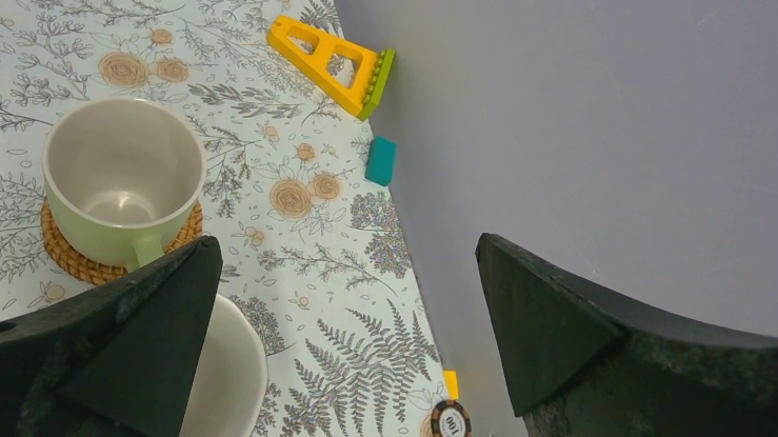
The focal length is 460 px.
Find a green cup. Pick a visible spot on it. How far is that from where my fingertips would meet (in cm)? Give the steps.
Where the fingertips would meet: pixel (348, 245), depth ≈ 14.9 cm
Green cup: pixel (121, 175), depth ≈ 30.6 cm
Forward = object depth − fingertip depth = 30.6 − 14.9 = 15.7 cm
Right of the fingertips ≈ -15.4 cm
Down from the fingertips ≈ -2.8 cm
Distance = √(forward² + right² + down²) = √(15.7² + (-15.4)² + (-2.8)²) = 22.2 cm
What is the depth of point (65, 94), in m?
0.358
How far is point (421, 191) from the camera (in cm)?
48.9
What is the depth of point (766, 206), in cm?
25.2
